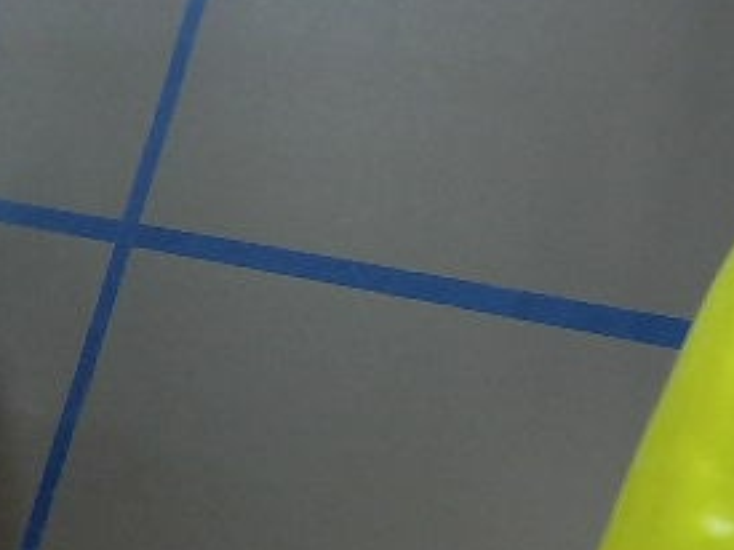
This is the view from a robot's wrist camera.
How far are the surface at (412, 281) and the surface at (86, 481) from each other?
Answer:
166 millimetres
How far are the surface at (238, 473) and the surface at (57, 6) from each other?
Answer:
259 millimetres
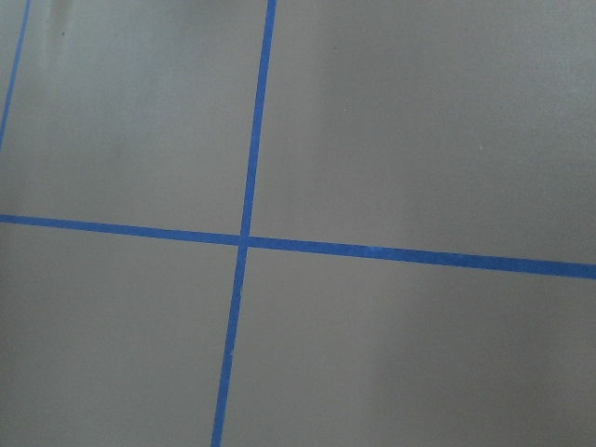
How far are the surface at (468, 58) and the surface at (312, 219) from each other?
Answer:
186 millimetres
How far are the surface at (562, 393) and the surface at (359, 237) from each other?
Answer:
180 millimetres
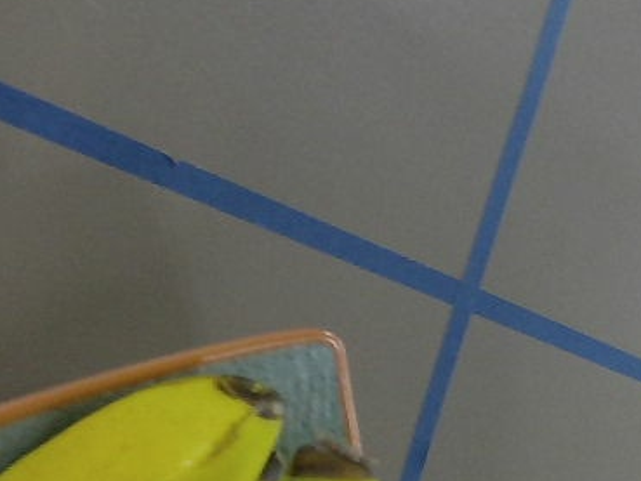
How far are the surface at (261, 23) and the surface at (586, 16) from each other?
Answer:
153 millimetres
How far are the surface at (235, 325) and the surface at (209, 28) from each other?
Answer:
97 millimetres
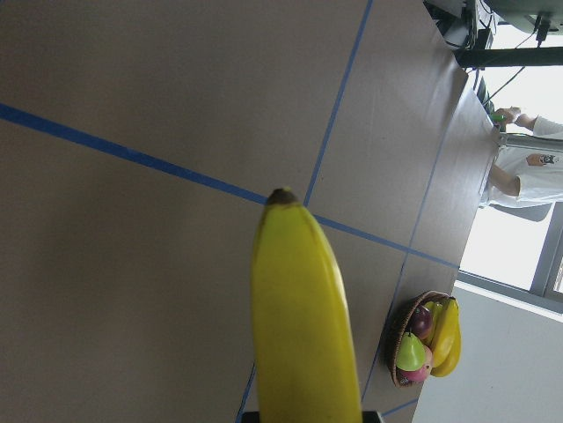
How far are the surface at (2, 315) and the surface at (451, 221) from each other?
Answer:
970 millimetres
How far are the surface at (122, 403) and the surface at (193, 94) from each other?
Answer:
317 millimetres
